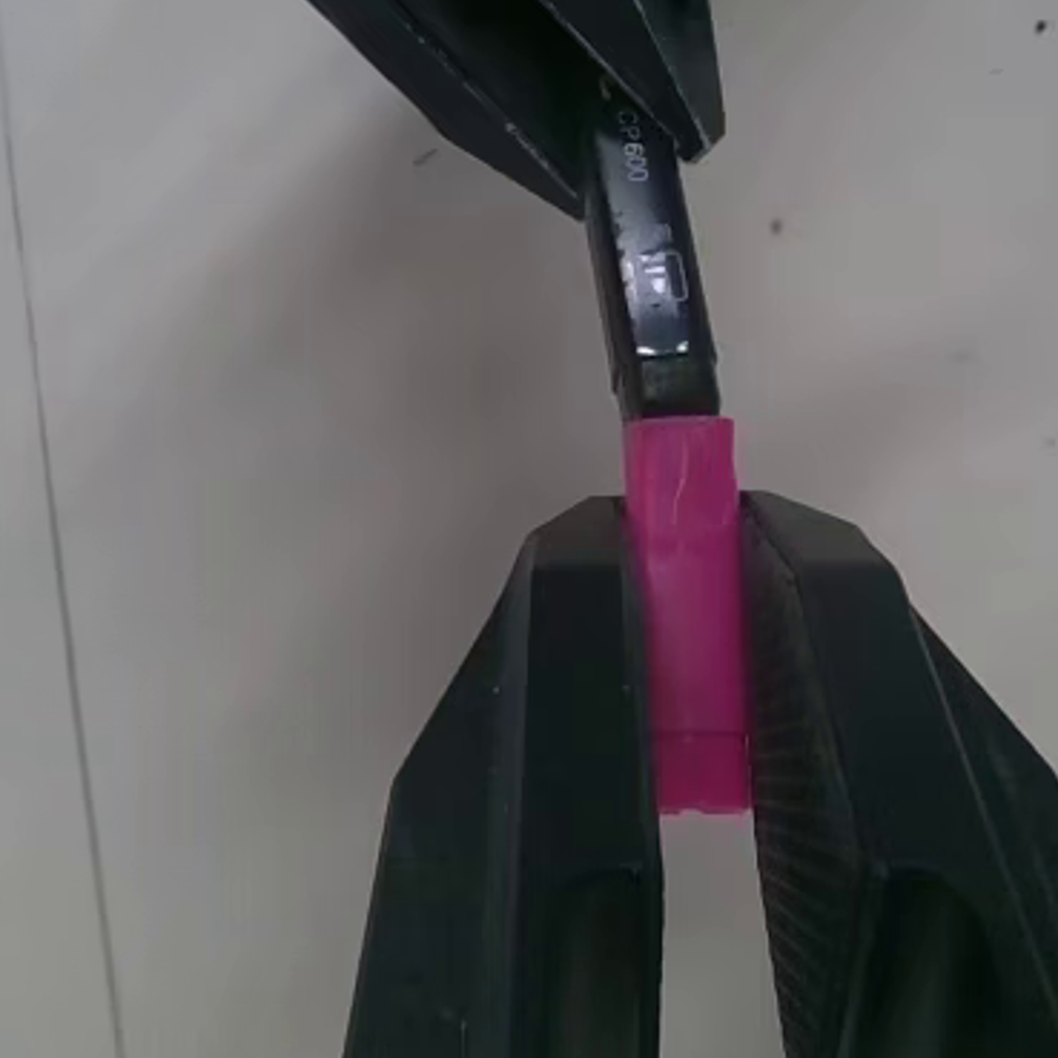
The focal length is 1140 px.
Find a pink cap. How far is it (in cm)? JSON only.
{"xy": [678, 460], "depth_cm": 9.3}
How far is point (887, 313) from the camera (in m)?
0.157
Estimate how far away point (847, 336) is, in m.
0.159
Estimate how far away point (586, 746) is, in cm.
6.5
